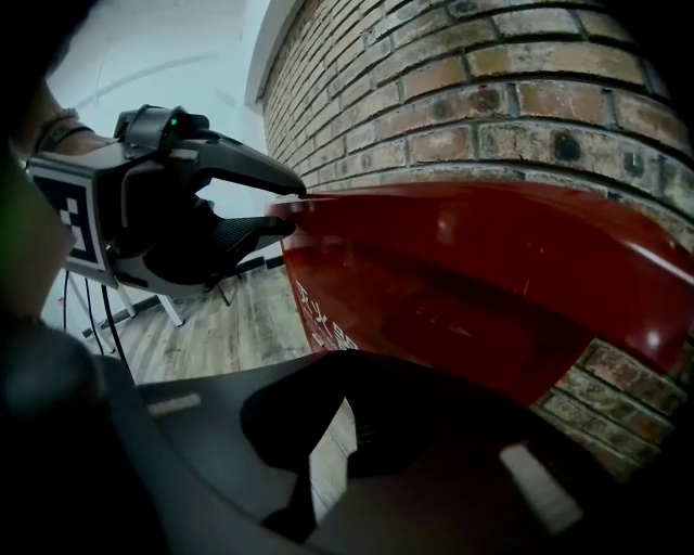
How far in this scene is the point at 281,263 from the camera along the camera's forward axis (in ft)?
4.79

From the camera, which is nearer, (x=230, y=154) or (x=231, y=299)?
(x=230, y=154)

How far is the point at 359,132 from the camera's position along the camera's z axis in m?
0.31

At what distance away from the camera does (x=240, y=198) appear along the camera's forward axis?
1.17m

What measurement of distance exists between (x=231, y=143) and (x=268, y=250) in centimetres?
147.4

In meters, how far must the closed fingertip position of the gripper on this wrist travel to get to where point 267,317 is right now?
0.86

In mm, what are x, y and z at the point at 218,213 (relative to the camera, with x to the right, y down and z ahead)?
(-1071, -489, 1117)

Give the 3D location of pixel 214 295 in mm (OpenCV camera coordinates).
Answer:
(-1058, 191, 1088)

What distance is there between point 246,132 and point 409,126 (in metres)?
1.45

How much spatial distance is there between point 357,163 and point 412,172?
164 millimetres

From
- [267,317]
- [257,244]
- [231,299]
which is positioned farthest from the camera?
[231,299]

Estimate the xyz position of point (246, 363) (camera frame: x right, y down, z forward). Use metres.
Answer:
(-0.420, 0.387, 0.570)

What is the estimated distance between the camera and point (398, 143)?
0.25 meters

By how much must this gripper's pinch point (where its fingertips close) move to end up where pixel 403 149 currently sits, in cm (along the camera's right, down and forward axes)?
(10.9, -27.3, 13.8)

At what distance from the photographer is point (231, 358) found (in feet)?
1.94

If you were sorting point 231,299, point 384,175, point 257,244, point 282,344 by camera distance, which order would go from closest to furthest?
point 257,244
point 384,175
point 282,344
point 231,299

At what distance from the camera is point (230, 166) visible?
8.5 centimetres

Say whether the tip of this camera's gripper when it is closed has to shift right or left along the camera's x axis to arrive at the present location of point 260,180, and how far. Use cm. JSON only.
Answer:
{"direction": "left", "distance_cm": 5.6}

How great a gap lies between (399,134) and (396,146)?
0.02 meters

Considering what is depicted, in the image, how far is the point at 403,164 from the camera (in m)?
0.26

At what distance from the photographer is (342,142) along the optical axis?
0.37m

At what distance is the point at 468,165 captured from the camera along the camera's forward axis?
17.3cm

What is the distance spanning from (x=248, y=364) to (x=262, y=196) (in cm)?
122.8

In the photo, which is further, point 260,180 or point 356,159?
point 356,159

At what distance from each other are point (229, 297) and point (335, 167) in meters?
1.15

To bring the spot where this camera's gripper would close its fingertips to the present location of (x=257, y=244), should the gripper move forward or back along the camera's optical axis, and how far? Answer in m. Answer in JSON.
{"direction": "forward", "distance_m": 0.031}

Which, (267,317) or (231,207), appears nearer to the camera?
(267,317)
